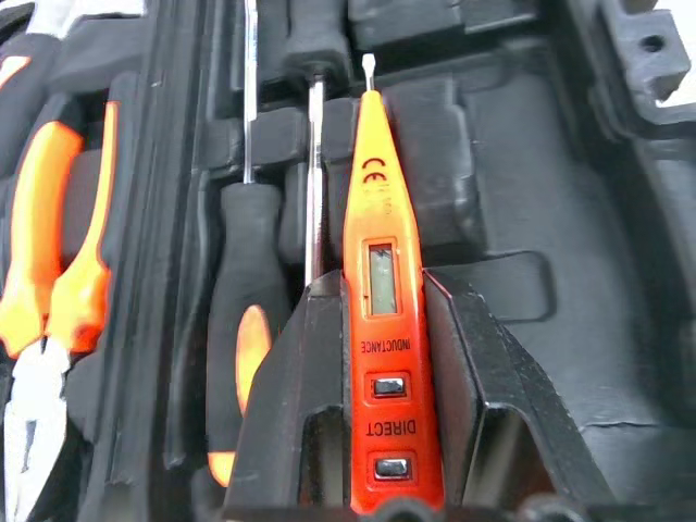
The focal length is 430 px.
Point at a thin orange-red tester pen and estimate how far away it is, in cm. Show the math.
Location: (375, 293)
Edge pixels: (347, 284), (422, 282)
Apparent size = sqrt((422 - 347)^2 + (284 - 282)^2) = 75 px
Real size ≈ 1.6 cm
Depth = focal length * real size / apparent size = 430 * 1.6 / 75 = 9.2 cm
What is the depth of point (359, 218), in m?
0.098
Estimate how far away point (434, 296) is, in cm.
8.6
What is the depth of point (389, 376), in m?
0.082
